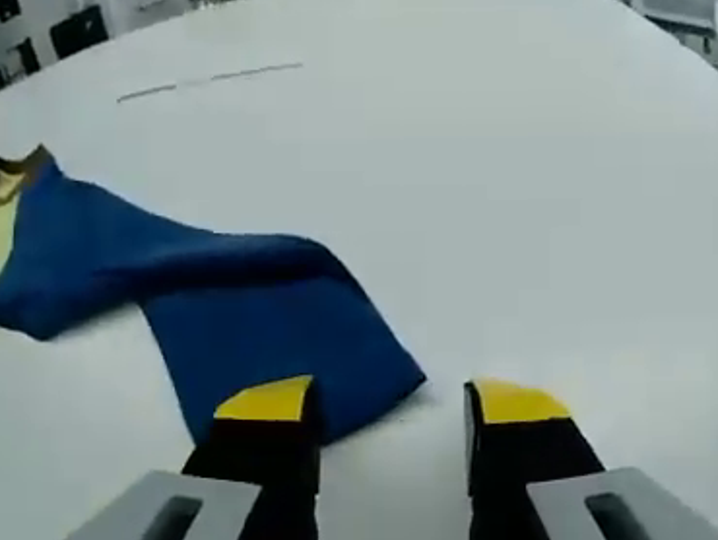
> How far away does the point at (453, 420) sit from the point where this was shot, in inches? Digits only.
5.0
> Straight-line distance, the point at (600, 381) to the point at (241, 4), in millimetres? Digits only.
976
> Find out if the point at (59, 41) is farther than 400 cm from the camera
No
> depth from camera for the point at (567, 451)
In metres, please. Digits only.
0.073
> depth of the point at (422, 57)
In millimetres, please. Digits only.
342
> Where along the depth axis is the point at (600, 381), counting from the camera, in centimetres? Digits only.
12.2
